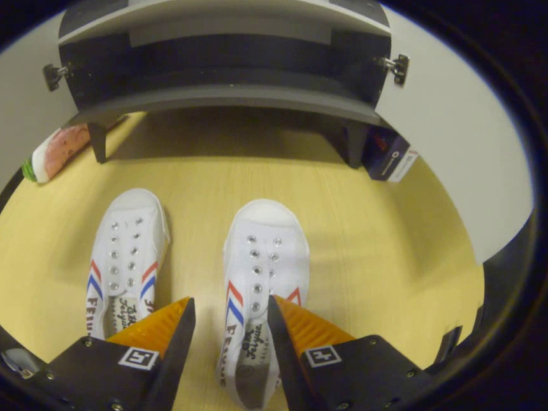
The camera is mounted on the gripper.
Measured from the camera, the farther of the spot at (x=360, y=164) and the floor at (x=363, y=238) is the spot at (x=360, y=164).
The spot at (x=351, y=306) lies at roughly 184 millimetres from the camera.
Seen from the camera, of the spot at (x=287, y=260) and the spot at (x=274, y=313) the further one is the spot at (x=287, y=260).
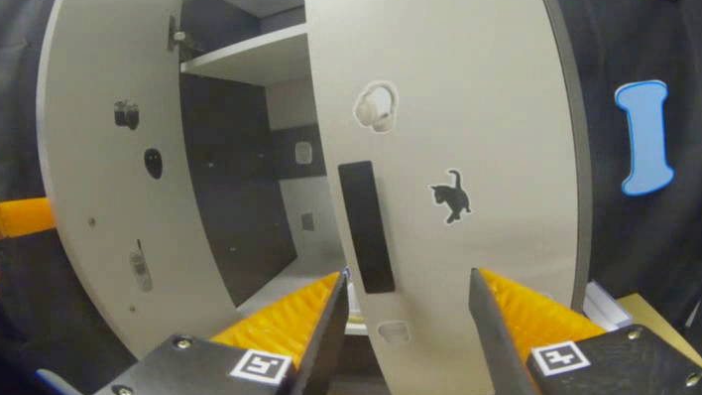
Measured from the camera, the farther of the spot at (x=538, y=173) and the spot at (x=172, y=189) is the spot at (x=172, y=189).
The spot at (x=154, y=247) lies at roughly 347 millimetres from the camera.
Seen from the camera, of the spot at (x=206, y=127) and the spot at (x=328, y=311) the further one is the spot at (x=206, y=127).
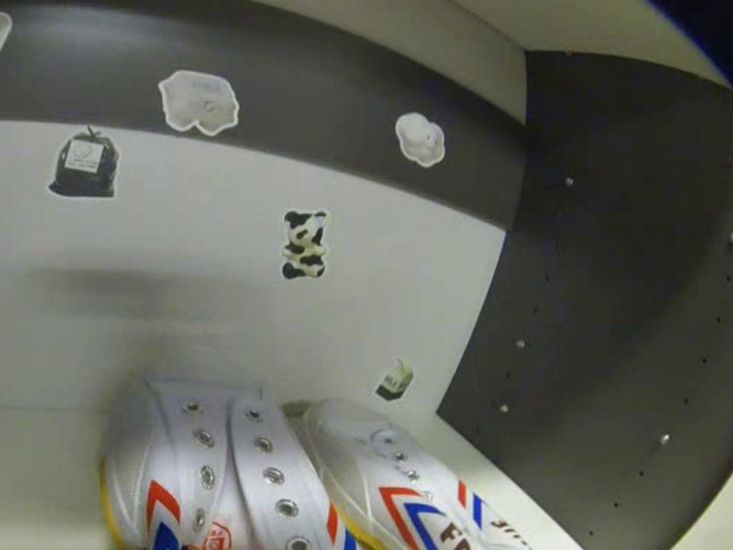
Measured from the camera, the farther of the spot at (x=92, y=197) and the spot at (x=426, y=388) is the spot at (x=426, y=388).
The spot at (x=523, y=268) lies at roughly 391 millimetres from the camera.
Seen from the camera, of the spot at (x=358, y=112) and the spot at (x=262, y=85) the further one is the spot at (x=358, y=112).
